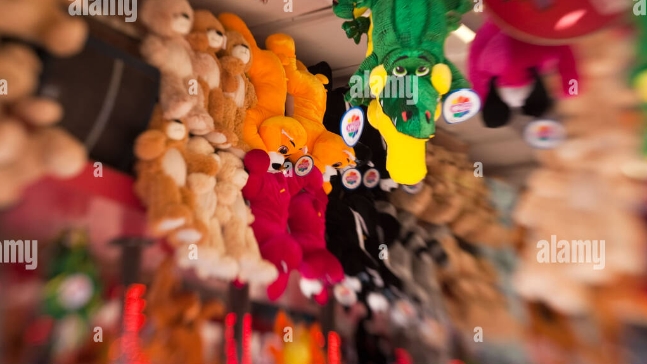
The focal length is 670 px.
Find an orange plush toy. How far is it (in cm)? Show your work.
Location: (310, 110)
Endpoints: (279, 33), (331, 188)
Apparent size = sqrt((331 - 279)^2 + (188 - 33)^2) = 163 px
True size ≈ 50.6 cm
Distance = focal length * true size / apparent size = 670 * 50.6 / 163 = 208.0 cm
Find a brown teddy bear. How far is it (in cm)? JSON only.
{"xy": [173, 58], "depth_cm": 178.2}
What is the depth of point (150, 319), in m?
1.696
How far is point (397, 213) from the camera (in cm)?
188.6
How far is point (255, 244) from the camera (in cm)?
191.1
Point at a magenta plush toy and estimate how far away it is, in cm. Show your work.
Location: (271, 217)
Endpoints: (258, 149), (282, 293)
Apparent size = sqrt((282 - 258)^2 + (293 - 149)^2) = 146 px
True size ≈ 43.0 cm
Distance = focal length * true size / apparent size = 670 * 43.0 / 146 = 197.3 cm
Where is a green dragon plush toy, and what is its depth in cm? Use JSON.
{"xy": [405, 65], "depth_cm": 172.0}
